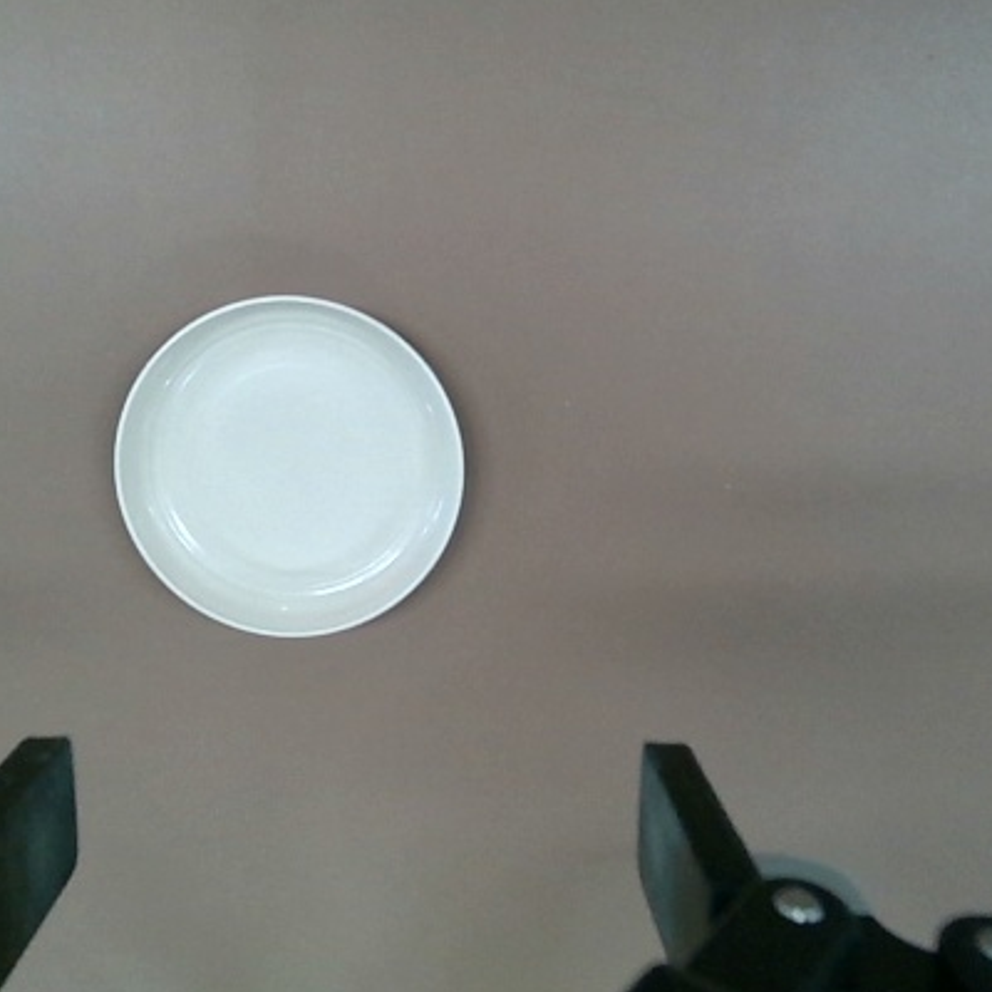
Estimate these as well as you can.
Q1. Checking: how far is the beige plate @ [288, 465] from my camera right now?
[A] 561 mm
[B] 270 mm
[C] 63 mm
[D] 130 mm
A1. [A] 561 mm

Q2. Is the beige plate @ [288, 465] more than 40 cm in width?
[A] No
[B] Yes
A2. [A] No

